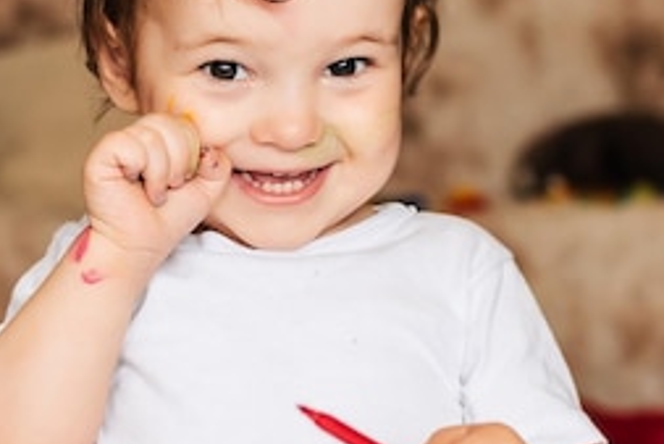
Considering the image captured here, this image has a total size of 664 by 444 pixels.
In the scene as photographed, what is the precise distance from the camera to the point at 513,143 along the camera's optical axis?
3533 millimetres

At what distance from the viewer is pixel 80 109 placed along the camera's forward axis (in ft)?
10.7

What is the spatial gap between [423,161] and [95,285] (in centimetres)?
254

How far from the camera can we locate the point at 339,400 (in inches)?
43.4

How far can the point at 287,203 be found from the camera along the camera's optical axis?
1111mm

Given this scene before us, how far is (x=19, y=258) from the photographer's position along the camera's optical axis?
9.95 feet

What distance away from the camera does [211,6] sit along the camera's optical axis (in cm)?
105

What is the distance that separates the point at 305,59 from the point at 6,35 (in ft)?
8.17

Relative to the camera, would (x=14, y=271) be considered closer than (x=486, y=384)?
No

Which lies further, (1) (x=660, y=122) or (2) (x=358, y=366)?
(1) (x=660, y=122)

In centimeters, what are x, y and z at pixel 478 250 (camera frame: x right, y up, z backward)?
(9, -2, -119)

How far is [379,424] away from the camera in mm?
1102

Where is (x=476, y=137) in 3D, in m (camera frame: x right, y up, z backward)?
(0.25, 0.15, -3.52)

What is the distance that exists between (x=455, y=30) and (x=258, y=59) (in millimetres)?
2505

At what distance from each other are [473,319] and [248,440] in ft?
0.53

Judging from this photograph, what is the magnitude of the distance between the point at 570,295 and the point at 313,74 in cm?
208

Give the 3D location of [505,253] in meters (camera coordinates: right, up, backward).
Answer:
(0.10, -0.02, -1.20)

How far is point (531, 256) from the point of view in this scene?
3.06m

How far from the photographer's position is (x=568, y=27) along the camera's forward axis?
139 inches

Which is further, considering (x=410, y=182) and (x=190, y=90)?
(x=410, y=182)

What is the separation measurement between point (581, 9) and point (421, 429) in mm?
2492
